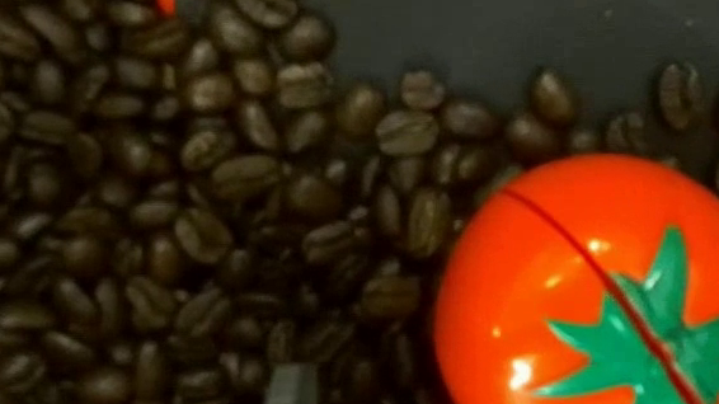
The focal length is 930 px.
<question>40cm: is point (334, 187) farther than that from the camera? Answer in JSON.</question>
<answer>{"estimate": false}</answer>
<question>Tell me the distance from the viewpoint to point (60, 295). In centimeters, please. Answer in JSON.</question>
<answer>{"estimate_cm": 17.6}</answer>
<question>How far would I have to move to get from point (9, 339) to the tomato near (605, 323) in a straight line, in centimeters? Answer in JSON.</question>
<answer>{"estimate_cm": 11.0}</answer>
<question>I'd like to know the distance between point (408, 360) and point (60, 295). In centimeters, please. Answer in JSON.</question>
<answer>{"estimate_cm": 6.9}</answer>
